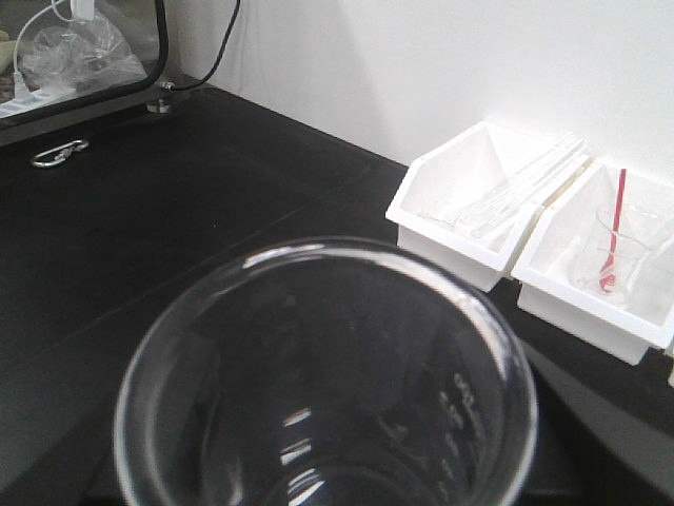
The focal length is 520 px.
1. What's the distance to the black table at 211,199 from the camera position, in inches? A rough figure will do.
The depth is 29 in.
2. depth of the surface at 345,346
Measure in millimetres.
Close to 115 mm.
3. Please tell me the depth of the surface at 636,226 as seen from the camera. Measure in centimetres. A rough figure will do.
Around 64 cm.
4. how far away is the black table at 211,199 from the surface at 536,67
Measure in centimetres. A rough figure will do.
It comes to 46 cm.
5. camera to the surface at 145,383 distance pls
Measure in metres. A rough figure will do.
Roughly 0.09 m.
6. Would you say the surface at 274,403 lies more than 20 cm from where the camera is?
No.
